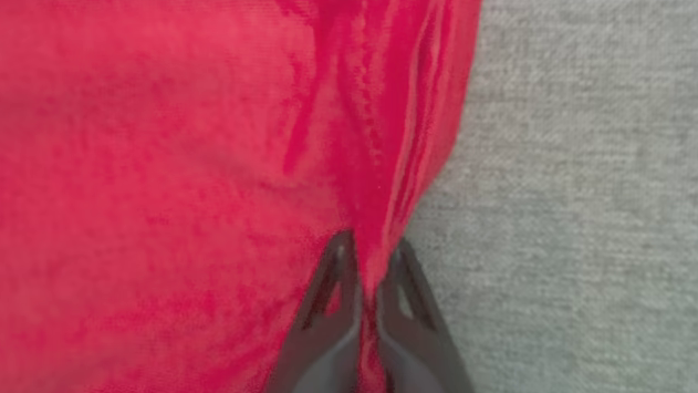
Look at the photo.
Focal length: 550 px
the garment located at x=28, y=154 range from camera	10.7 centimeters
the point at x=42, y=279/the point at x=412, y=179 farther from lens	the point at x=42, y=279
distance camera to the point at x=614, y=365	9.0 centimeters
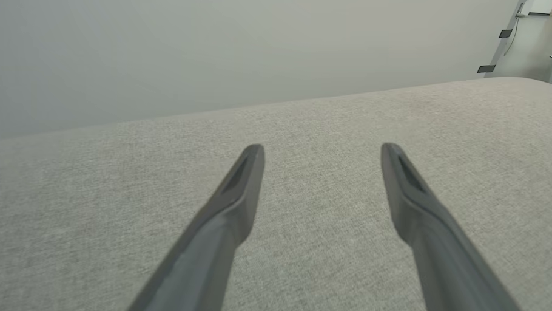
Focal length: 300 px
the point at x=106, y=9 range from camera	40.3 centimeters
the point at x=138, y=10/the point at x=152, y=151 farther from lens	the point at x=138, y=10
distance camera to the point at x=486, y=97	37.1 centimeters
